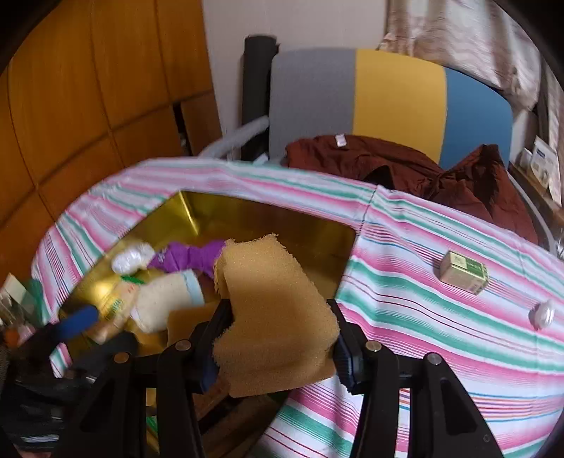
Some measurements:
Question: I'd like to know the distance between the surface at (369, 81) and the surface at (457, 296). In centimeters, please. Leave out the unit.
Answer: 81.4

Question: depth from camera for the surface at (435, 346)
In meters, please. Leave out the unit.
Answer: 0.156

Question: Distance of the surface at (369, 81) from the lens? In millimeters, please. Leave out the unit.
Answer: 593

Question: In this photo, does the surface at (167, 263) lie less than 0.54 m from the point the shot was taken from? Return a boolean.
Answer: True

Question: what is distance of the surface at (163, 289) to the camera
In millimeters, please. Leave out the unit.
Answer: 187

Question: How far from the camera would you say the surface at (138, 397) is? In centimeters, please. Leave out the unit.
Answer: 5.2

